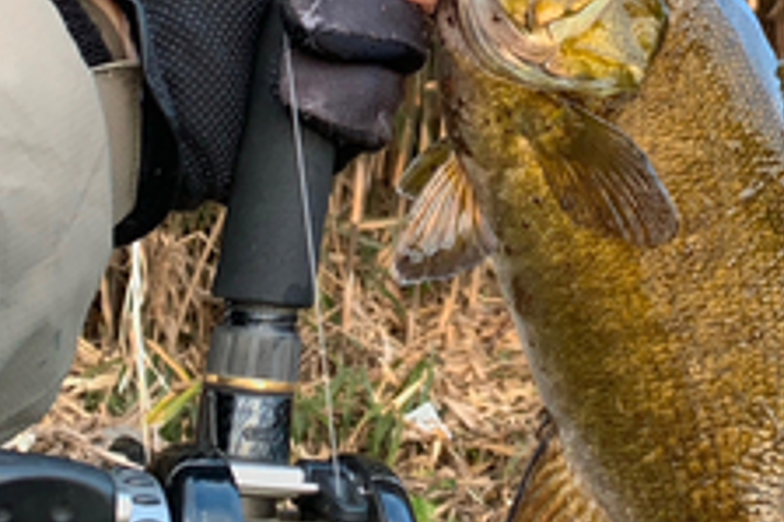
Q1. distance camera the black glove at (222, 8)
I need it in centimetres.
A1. 70.3 cm.

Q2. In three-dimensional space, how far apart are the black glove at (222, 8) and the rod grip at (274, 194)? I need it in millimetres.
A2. 79 mm.

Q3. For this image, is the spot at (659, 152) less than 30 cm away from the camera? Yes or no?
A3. No.

